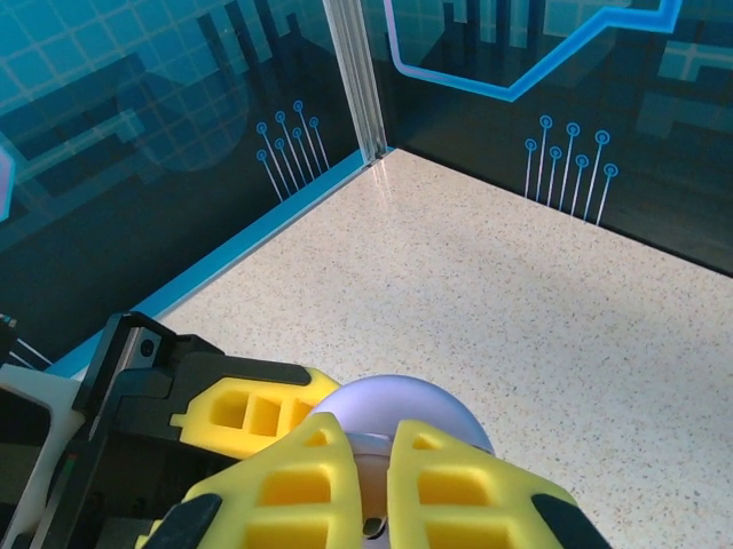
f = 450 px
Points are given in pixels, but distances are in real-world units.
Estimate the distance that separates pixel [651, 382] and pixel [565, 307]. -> ~11.9 centimeters
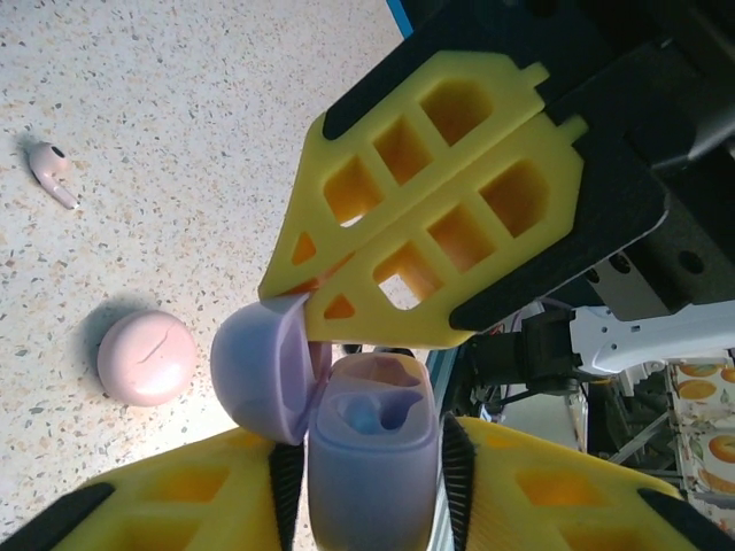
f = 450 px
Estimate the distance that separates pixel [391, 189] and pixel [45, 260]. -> ~20.5 centimeters
